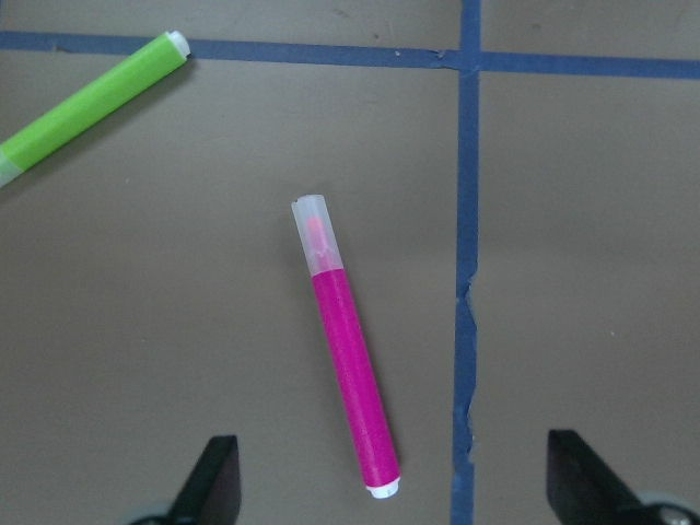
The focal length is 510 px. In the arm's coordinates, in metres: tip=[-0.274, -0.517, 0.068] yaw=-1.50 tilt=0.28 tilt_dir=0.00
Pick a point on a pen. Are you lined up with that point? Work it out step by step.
Pen: at (353, 372)
Spot straight below the gripper: (378, 420)
Error right in the picture ≈ -0.010 m
Error up in the picture ≈ 0.020 m
Picture right, in the arm's axes = (cos(yaw), sin(yaw)) = (cos(-1.50), sin(-1.50)) = (0.071, -0.997)
Picture up, in the arm's axes = (-sin(yaw), cos(yaw)) = (0.997, 0.071)
Move = error right × picture right + error up × picture up = -0.010 × (0.071, -0.997) + 0.020 × (0.997, 0.071) = (0.019, 0.011) m
Goal = tip + move = (-0.274, -0.517) + (0.019, 0.011) = (-0.255, -0.506) m
Length of the move = √(0.019² + 0.011²) = 0.022 m
Lined up (within 0.02 m)? 0.022 ≥ 0.02, so no
